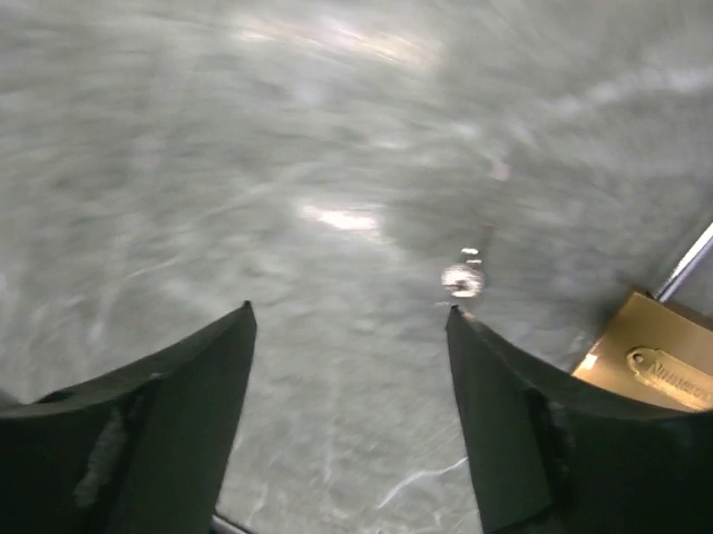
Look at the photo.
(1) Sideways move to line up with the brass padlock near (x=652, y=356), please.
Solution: right 109 millimeters
